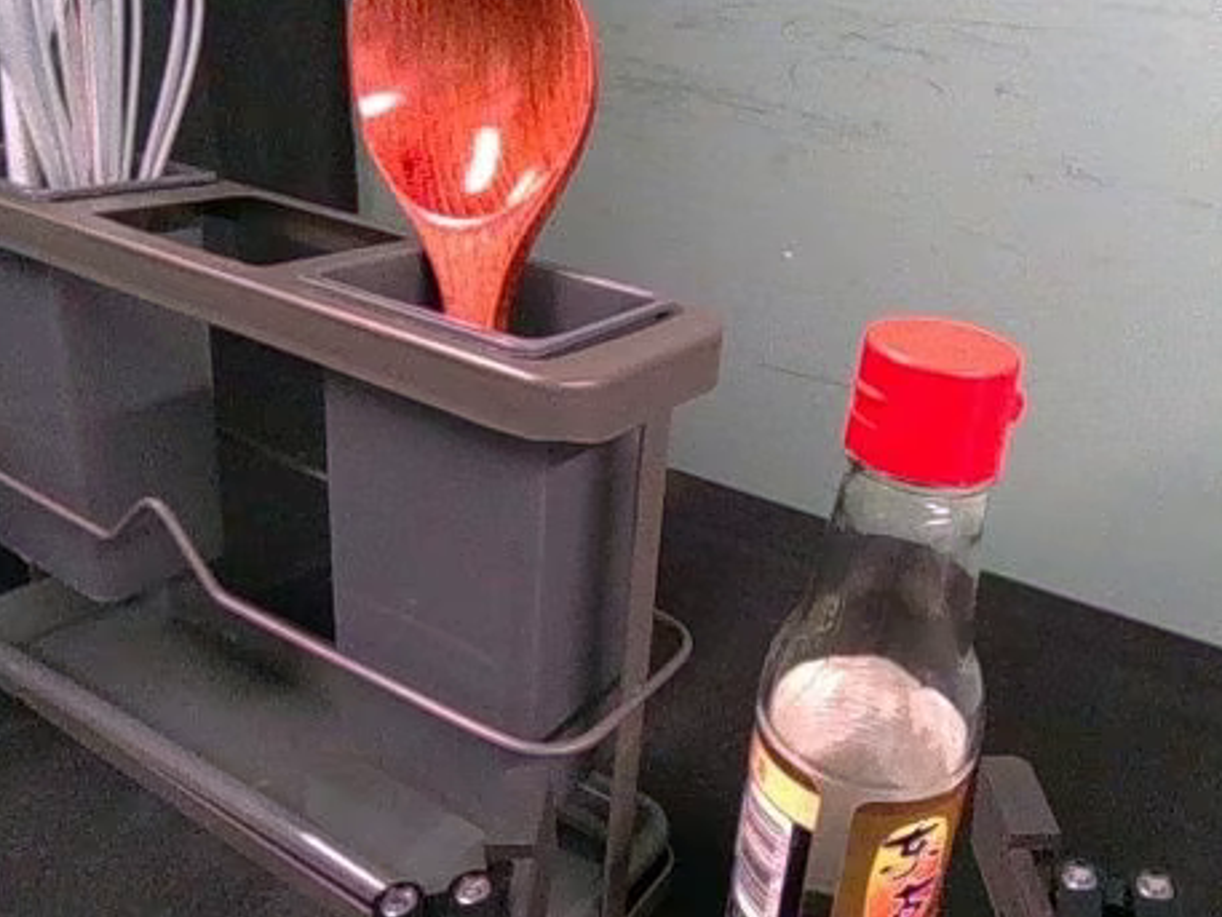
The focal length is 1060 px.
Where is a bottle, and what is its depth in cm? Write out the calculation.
Position in the image: (865, 747)
Edge pixels: (772, 654), (983, 686)
Size in the image = √((983 − 772)² + (686 − 654)²) = 213 px
Actual size ≈ 4.2 cm
Distance = focal length × actual size ÷ size in the image = 1060 × 4.2 ÷ 213 = 20.9 cm
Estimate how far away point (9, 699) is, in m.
0.33
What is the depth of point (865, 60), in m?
0.72
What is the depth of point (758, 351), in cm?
83.3
